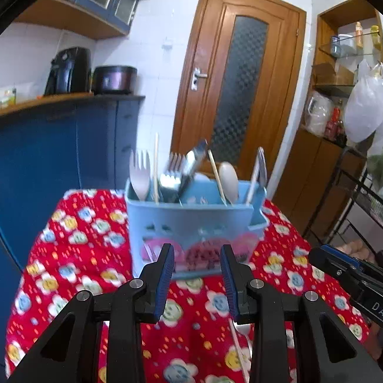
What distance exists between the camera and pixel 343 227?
20.32 inches

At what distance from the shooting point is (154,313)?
0.200ft

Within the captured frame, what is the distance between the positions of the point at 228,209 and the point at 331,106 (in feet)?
3.99

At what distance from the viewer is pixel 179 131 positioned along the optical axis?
1.35m

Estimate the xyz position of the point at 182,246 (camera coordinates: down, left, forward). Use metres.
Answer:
(0.064, 0.011, 0.208)

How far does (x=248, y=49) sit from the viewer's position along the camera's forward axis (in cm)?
99.9

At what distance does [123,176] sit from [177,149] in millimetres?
467

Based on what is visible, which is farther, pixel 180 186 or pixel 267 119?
pixel 267 119

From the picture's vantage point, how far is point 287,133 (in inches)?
49.93

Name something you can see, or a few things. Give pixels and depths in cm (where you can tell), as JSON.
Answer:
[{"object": "wooden door", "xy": [238, 88], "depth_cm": 116.4}, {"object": "blue utensil caddy", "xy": [193, 223], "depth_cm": 19.6}, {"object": "wire rack", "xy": [379, 206]}, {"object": "blue counter cabinet", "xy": [40, 164]}]

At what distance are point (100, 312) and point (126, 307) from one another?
0.01 metres

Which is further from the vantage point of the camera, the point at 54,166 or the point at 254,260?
the point at 54,166

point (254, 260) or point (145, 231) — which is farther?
point (254, 260)

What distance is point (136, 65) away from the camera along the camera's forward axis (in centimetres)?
111.1

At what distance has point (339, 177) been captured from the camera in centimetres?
37.4

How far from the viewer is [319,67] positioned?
2.518 feet

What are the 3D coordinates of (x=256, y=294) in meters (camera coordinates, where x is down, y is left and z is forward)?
(0.044, -0.028, 0.066)

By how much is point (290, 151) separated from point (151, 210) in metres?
1.33
